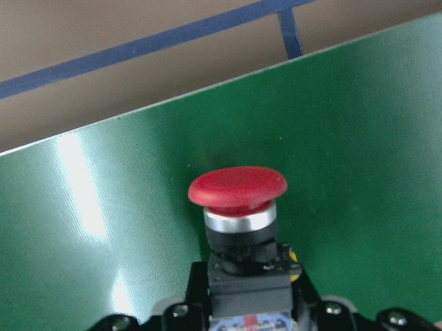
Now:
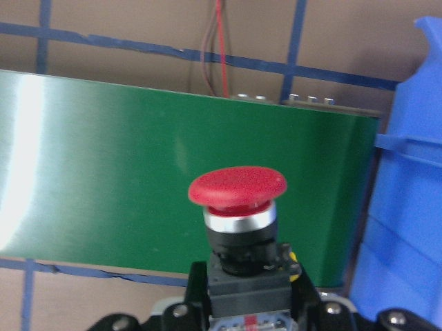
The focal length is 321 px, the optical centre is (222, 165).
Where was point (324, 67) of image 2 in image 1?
out of view
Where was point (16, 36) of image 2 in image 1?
[250, 24]
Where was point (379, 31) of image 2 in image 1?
out of view
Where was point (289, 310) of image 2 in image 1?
on the gripper
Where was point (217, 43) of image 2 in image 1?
out of view
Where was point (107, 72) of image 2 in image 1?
[384, 20]
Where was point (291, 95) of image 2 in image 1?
out of view
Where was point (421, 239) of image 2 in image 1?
out of view
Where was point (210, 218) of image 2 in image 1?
moved
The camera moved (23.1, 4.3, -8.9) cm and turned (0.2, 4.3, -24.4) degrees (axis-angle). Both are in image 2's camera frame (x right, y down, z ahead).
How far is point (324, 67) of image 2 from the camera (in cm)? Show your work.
Match in image 1: out of view, so can't triangulate
Estimated depth ~ 31.6 cm
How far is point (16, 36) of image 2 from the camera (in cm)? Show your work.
Match in image 1: (250, 24)
Lens distortion: small
With the camera's turn undone = (250, 24) rotated by (-0.2, -4.3, 24.4) degrees = (281, 46)
Disparity in x = 281 - 16 = 265 px
Pixels from centre = 281 - 222 = 59 px
Depth = (focal length * move right - pixels from centre * move ahead) / disparity = (321 * 23.1 - 59 * (-8.9)) / 265 = (7415.1 - (-525.1)) / 265 = 7940.2 / 265 = 30.0 cm
